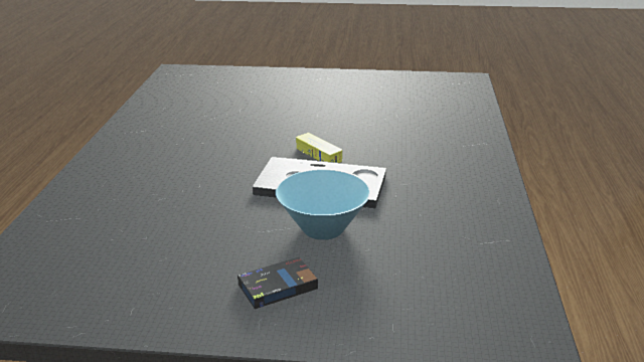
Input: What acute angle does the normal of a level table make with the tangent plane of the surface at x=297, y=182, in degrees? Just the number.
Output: 29
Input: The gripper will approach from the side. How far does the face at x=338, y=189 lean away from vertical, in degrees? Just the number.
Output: 30
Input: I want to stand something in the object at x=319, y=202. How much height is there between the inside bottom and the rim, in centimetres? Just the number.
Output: 5.8
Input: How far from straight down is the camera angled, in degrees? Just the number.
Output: 61
